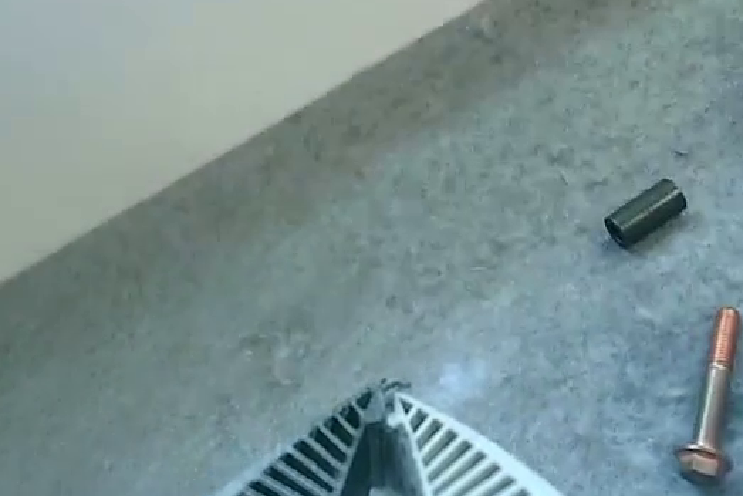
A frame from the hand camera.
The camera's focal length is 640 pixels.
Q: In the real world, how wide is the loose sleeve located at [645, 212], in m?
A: It measures about 0.018 metres.
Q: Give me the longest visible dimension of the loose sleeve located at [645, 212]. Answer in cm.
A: Around 3.7 centimetres, longest side.
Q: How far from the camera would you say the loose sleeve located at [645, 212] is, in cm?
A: The loose sleeve located at [645, 212] sits about 29.8 centimetres away.
